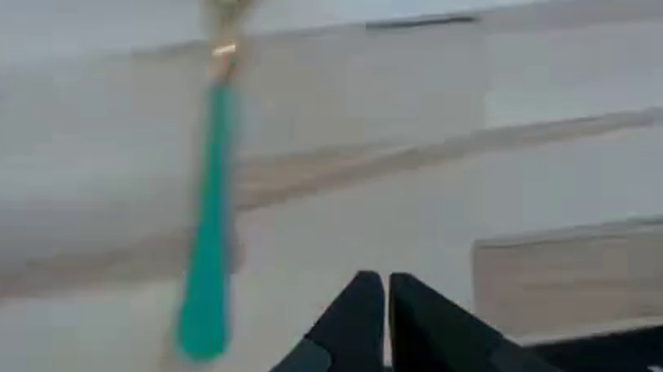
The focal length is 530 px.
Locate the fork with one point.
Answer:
(214, 154)

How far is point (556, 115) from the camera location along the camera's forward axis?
0.645ft

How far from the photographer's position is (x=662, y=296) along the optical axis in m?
0.22

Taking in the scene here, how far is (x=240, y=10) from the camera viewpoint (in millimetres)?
182

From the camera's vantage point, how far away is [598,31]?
19.0 centimetres

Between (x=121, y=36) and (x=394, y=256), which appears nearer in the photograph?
(x=121, y=36)

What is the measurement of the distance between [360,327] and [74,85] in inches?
6.00

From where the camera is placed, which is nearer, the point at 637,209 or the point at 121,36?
the point at 121,36

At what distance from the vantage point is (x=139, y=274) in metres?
0.20

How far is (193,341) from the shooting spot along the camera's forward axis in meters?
0.21

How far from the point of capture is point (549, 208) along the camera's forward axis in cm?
20.5

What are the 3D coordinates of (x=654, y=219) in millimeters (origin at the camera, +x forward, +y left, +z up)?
(209, -130, -13)

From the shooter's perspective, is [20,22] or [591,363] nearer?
[20,22]

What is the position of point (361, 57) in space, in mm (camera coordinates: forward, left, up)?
(188, -11, 45)

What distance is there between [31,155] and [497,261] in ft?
0.59

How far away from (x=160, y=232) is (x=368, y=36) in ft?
0.34

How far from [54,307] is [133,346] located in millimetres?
33

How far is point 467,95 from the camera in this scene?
0.634 ft
